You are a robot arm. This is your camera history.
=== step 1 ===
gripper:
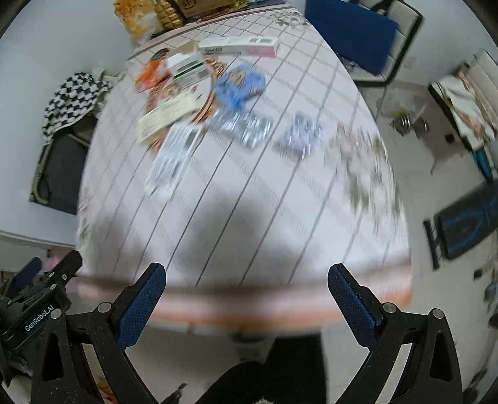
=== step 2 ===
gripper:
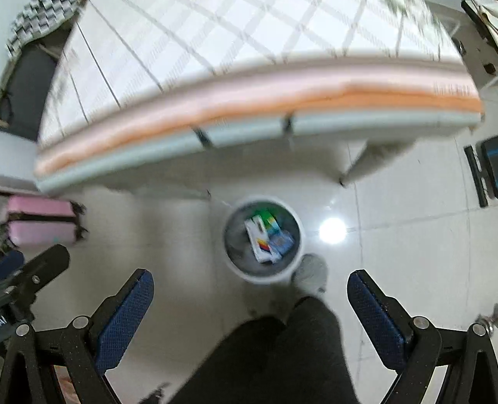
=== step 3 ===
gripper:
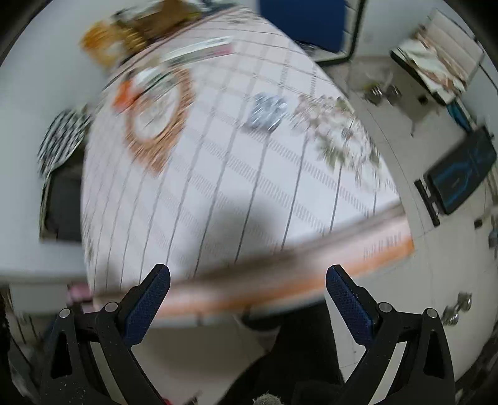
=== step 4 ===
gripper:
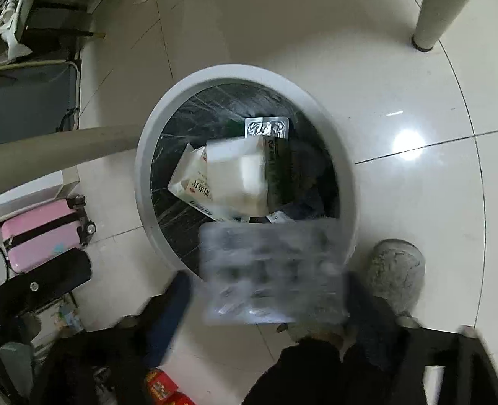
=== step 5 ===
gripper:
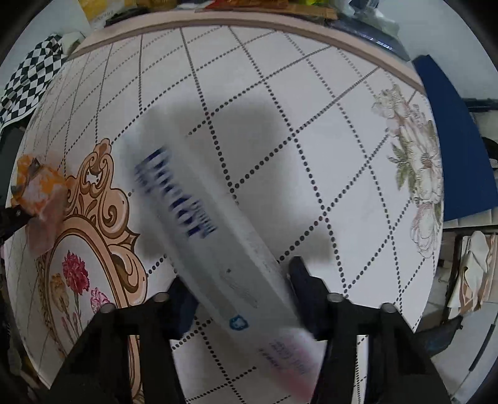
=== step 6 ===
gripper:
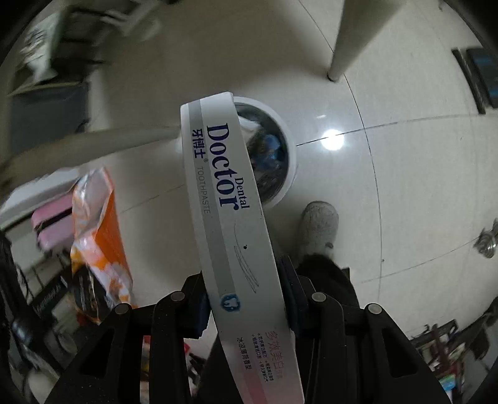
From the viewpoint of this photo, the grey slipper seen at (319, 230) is 52.9cm away.
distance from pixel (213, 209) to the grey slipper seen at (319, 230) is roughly 49.8cm
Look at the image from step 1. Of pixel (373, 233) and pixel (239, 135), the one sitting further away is pixel (239, 135).
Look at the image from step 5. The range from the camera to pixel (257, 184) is 13.1cm.
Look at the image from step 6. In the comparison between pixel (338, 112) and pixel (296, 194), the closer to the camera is pixel (338, 112).
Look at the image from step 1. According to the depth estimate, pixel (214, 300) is 26.5cm from the camera.
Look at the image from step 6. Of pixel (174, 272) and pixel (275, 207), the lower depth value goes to pixel (275, 207).
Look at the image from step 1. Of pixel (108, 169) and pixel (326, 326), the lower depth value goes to pixel (326, 326).
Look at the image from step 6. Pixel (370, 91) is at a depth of 39.0cm.
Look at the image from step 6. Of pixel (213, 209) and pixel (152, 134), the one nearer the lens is pixel (213, 209).
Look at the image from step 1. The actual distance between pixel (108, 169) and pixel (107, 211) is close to 10.4cm.
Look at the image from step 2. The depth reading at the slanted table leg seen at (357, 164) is 58.8cm.
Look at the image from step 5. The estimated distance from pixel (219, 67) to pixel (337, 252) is 18.8cm.
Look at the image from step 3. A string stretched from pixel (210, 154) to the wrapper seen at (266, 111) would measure 12.0cm.
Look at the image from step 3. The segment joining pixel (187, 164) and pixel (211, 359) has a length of 118.7cm.
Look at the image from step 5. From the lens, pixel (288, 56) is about 14.3cm away.
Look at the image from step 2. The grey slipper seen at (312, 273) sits 84.6cm from the camera.
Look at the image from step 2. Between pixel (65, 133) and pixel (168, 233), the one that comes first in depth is pixel (65, 133).
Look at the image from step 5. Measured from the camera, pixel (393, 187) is 13.0cm away.
